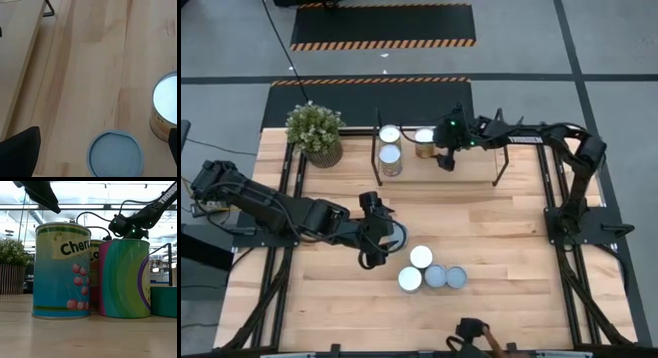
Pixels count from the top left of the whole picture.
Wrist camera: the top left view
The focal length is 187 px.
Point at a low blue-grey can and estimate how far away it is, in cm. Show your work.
Location: (115, 158)
Edges: (91, 172), (140, 147)
Size in the image = √((140 − 91)² + (172 − 147)²) = 55 px
Physical size ≈ 6.3 cm
Depth = focal length × physical size ÷ size in the image = 187 × 6.3 ÷ 55 = 21.4 cm
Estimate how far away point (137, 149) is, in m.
0.21
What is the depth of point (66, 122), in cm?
33.7
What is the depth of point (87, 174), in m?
0.29
